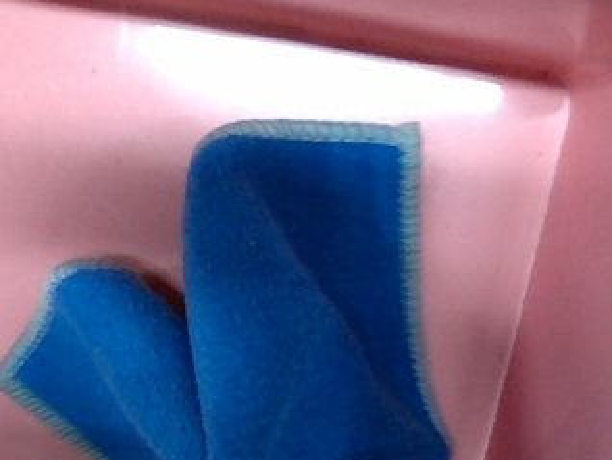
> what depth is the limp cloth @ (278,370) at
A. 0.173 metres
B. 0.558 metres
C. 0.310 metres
A
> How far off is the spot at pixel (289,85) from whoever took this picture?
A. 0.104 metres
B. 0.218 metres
B
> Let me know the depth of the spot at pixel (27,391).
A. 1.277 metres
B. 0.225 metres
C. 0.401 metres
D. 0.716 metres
B
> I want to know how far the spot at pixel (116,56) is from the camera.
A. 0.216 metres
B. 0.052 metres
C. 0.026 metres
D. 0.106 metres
A
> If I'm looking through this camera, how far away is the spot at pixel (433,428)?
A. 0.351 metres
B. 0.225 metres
B
